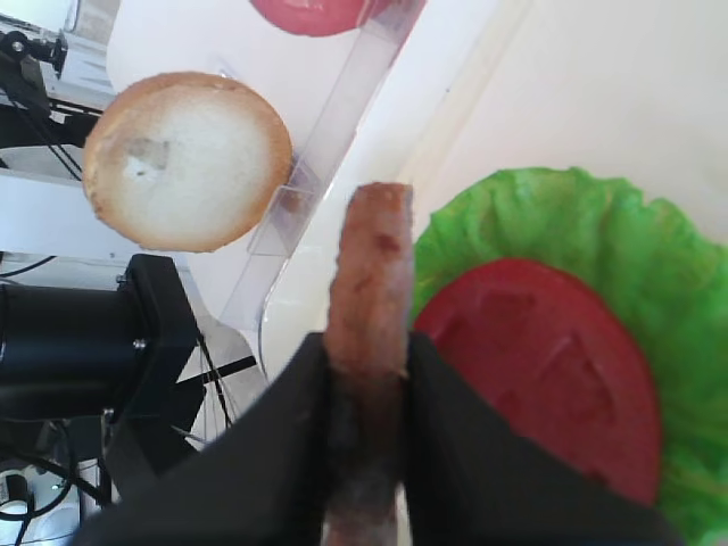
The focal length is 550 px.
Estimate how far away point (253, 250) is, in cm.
32.0
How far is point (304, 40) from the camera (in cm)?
31.5
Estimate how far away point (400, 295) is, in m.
0.106
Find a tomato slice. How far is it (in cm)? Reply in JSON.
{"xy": [535, 364], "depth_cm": 14.7}
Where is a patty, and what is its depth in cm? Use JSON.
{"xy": [370, 274], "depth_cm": 10.4}
